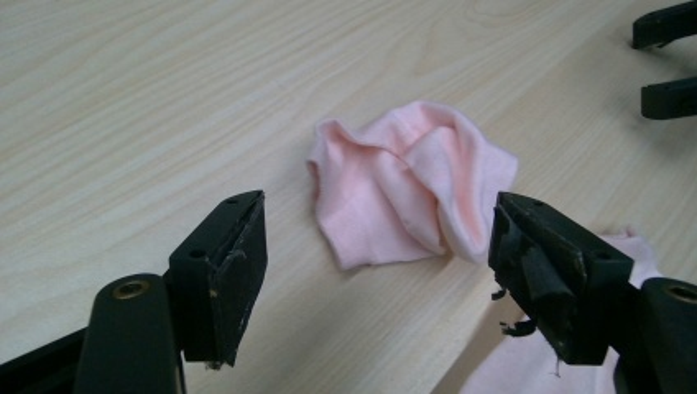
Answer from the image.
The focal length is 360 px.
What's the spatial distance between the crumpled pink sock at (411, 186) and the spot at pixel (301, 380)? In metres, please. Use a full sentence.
The segment joining the crumpled pink sock at (411, 186) and the spot at pixel (301, 380) has a length of 0.095 m.
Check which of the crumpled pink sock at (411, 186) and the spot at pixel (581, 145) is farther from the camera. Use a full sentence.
Comparing the crumpled pink sock at (411, 186) with the spot at pixel (581, 145), the object at greater depth is the spot at pixel (581, 145).
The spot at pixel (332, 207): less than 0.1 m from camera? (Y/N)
N.
